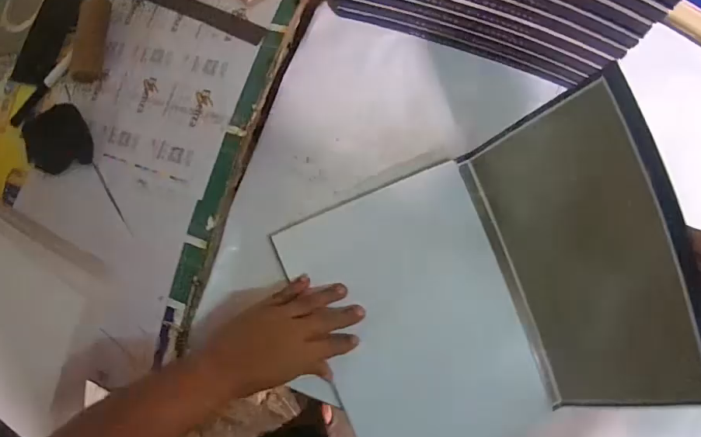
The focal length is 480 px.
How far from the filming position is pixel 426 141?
50.6 centimetres

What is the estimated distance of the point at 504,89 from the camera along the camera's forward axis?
50.7 centimetres

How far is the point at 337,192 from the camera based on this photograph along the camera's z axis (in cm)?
50.5

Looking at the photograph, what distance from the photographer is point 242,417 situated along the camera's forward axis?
1.234 meters

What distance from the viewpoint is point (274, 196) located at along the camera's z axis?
514mm

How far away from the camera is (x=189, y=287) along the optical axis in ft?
1.596

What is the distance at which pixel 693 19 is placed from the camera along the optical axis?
509mm

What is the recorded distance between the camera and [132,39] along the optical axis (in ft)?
1.678

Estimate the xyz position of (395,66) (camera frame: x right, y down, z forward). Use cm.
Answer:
(5.0, -17.3, 52.4)

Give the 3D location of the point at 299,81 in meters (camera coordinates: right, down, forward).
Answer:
(-0.058, -0.158, 0.532)

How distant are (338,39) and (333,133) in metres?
0.118

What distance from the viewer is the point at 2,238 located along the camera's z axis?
0.451 metres

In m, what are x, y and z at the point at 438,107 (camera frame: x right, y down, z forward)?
(0.095, -0.123, 0.509)
